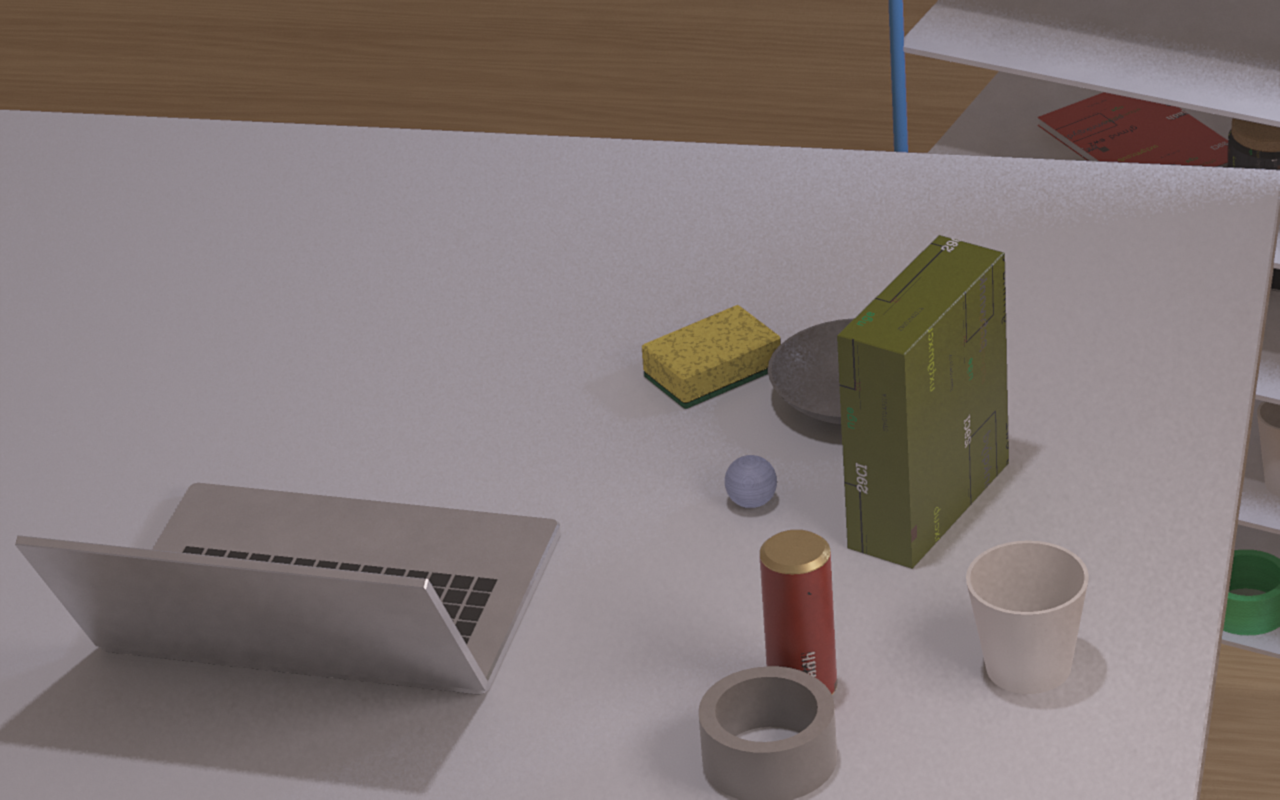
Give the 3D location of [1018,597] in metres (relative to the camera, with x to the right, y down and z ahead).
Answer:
(0.289, 0.151, 3.048)

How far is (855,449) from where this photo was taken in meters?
3.118

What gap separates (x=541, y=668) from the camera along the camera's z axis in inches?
121.34

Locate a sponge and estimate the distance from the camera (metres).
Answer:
(709, 356), 3.362 metres

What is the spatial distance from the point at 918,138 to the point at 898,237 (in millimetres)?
1794

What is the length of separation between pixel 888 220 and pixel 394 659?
0.775 meters

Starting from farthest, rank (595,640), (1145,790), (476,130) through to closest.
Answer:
(476,130) → (595,640) → (1145,790)

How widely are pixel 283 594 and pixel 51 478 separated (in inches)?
18.13

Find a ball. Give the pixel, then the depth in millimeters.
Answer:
(750, 481), 3208 millimeters

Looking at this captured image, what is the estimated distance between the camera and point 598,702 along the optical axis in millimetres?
3043

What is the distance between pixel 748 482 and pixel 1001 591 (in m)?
0.264

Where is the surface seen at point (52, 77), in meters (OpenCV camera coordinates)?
(-0.828, -0.455, 5.632)

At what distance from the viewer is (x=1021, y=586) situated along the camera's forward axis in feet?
9.987

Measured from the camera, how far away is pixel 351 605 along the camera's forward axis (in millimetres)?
2940

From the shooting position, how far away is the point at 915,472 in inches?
122.44

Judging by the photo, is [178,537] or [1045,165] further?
[1045,165]

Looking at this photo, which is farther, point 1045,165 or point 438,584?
point 1045,165

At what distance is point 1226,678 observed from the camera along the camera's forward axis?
14.281ft

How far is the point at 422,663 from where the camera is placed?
9.921ft
